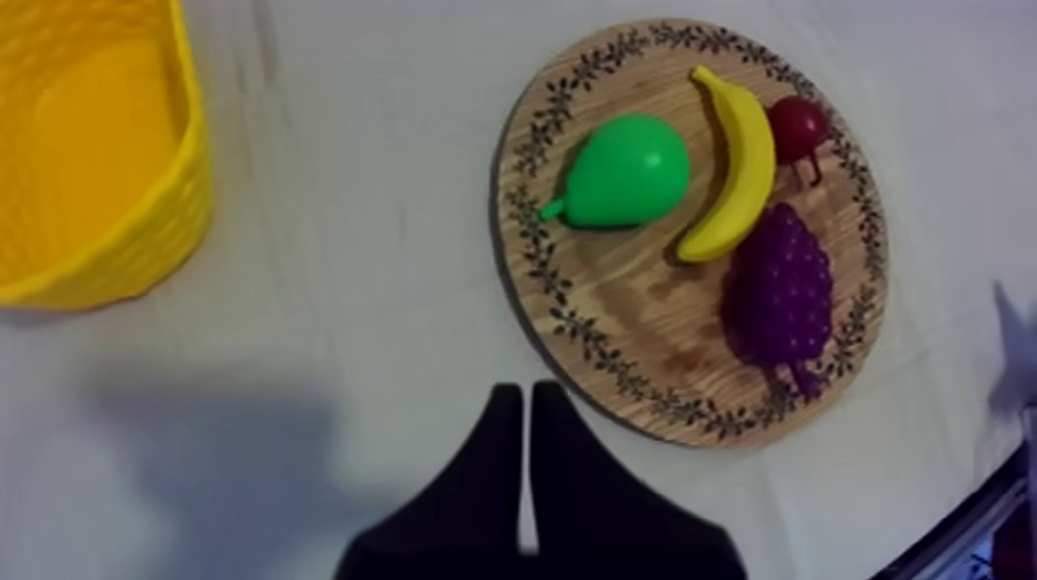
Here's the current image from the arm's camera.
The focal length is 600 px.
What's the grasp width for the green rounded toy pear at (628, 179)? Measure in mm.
65 mm
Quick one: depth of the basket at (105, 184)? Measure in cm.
34.1 cm
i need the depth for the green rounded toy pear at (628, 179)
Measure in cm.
35.4 cm
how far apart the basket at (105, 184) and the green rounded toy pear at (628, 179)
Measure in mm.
357 mm
